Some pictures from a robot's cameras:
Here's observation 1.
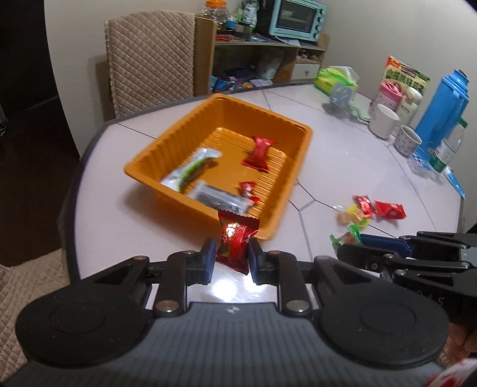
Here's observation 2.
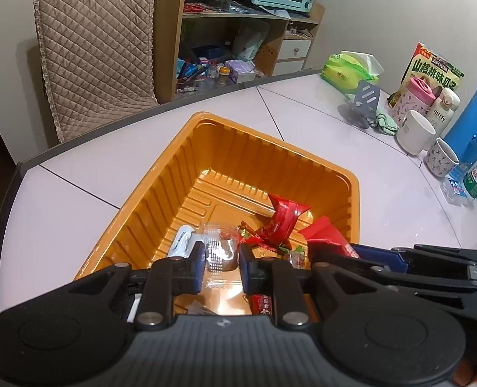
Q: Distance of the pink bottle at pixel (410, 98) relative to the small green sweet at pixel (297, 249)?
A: 554 mm.
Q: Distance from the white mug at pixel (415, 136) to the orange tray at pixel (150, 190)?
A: 570 mm.
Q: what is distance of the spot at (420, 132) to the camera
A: 448 mm.
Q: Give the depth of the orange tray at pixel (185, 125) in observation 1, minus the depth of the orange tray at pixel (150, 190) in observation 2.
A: 156 mm.
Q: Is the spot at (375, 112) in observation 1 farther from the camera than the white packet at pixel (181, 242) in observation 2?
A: Yes.
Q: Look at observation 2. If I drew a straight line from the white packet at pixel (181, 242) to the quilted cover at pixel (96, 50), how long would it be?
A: 818 mm.
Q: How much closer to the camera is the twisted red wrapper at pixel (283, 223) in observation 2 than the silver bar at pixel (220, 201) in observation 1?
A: 61 mm.
